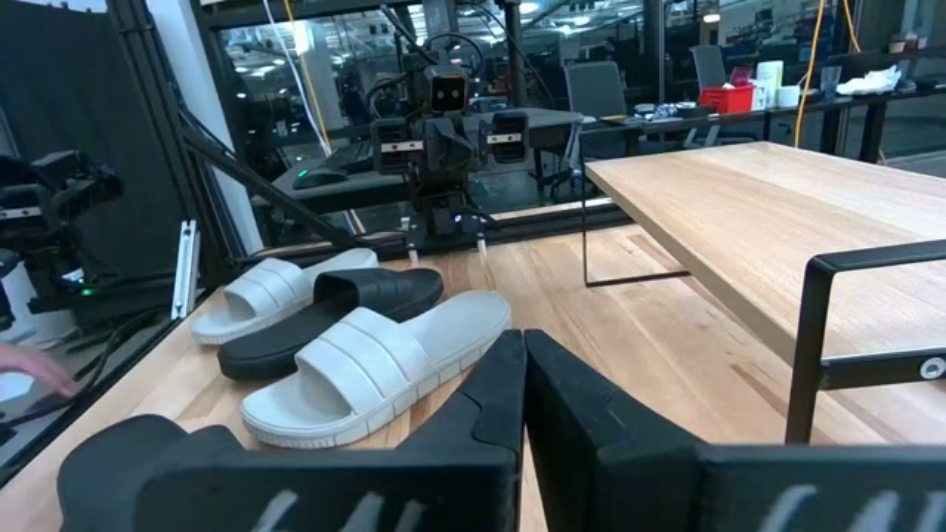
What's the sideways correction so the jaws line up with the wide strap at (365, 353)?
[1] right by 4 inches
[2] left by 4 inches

2

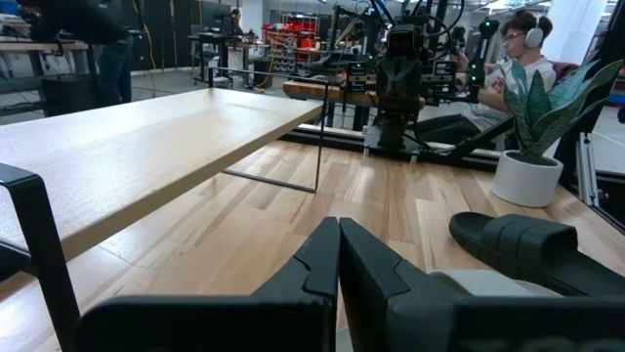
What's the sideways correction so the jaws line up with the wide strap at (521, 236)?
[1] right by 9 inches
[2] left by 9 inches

1

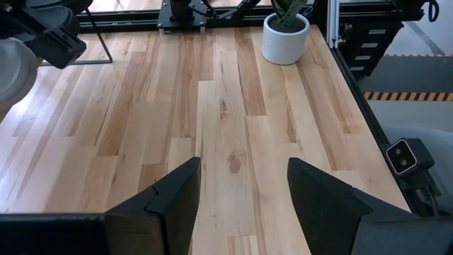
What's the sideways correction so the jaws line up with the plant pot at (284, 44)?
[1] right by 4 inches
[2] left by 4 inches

1

